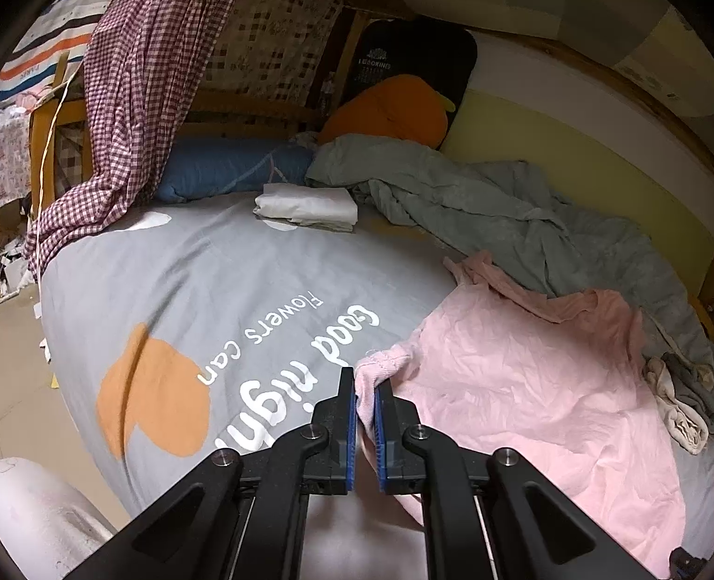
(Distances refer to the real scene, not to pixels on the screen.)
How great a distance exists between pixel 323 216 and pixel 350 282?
175 mm

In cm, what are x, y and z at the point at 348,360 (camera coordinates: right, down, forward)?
(-0.7, 5.9, 23.4)

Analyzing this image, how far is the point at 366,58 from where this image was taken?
0.937m

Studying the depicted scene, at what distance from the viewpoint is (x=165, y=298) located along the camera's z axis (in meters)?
0.225

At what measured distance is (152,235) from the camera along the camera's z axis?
1.030ft

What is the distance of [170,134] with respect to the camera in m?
0.319

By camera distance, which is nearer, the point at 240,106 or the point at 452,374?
the point at 452,374

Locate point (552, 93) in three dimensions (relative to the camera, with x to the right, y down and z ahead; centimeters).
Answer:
(76.0, -78.4, 71.9)

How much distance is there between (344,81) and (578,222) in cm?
111.5

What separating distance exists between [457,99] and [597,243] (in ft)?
2.464

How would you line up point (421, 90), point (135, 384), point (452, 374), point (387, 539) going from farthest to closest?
point (421, 90), point (452, 374), point (135, 384), point (387, 539)

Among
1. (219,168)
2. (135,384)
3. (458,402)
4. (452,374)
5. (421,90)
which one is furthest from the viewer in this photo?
(421,90)

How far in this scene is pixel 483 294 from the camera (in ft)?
1.338

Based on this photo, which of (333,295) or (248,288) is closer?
(248,288)

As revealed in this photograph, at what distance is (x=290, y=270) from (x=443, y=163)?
63.1cm

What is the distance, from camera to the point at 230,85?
0.676m

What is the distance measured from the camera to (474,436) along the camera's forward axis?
0.599 ft

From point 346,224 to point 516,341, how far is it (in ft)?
1.086

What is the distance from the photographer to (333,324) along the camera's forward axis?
0.886 ft

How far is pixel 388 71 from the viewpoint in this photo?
0.926m

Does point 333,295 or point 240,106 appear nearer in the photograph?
point 333,295

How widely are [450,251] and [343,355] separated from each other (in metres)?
0.445

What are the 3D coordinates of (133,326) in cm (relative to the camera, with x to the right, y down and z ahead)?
(-18.9, 2.8, 18.6)
